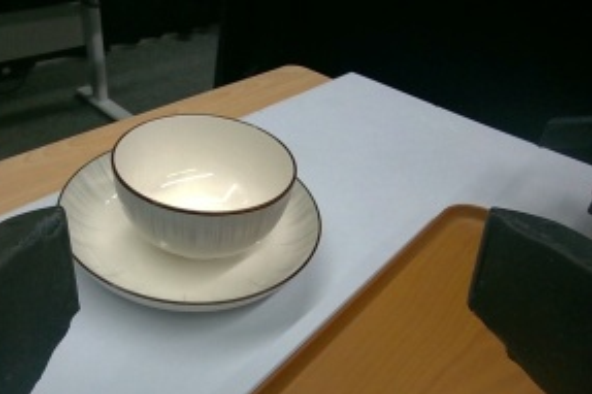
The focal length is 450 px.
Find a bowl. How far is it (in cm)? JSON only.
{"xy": [203, 168], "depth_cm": 34.6}
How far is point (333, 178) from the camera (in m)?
0.419
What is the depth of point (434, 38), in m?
0.864
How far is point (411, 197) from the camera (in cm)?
41.0
